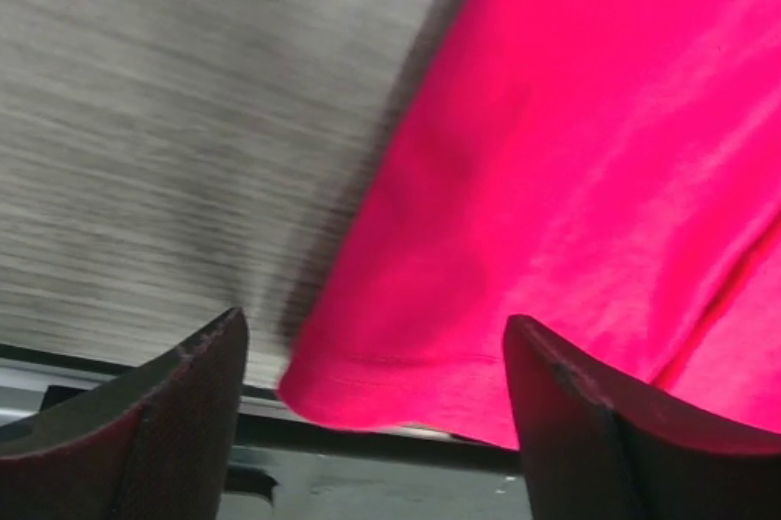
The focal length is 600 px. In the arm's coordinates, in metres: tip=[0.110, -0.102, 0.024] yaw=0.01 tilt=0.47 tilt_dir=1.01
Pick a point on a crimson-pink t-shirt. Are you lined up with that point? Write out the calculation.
Crimson-pink t-shirt: pixel (631, 156)
Where the gripper would land: (370, 307)
Offset right in the picture ≈ 0.070 m
Offset up in the picture ≈ 0.036 m
Picture right, in the arm's axes = (cos(yaw), sin(yaw)) = (cos(0.01), sin(0.01)) = (1.000, 0.010)
Picture up, in the arm's axes = (-sin(yaw), cos(yaw)) = (-0.010, 1.000)
Move = offset right * picture right + offset up * picture up = 0.070 * (1.000, 0.010) + 0.036 * (-0.010, 1.000) = (0.070, 0.037) m
New position = tip + move = (0.110, -0.102) + (0.070, 0.037) = (0.180, -0.065) m
Distance to move = sqrt(0.070^2 + 0.037^2) = 0.079 m
Lined up (within 0.02 m)? 0.079 >= 0.02, so no
